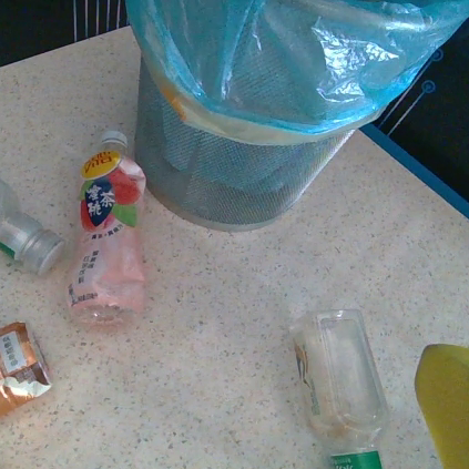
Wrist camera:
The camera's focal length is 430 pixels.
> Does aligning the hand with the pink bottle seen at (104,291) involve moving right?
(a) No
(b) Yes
a
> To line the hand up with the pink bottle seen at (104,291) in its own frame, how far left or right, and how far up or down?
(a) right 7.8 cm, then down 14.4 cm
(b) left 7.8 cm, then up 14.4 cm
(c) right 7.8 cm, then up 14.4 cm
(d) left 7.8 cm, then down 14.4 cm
d
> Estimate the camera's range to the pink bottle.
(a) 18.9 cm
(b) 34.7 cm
b
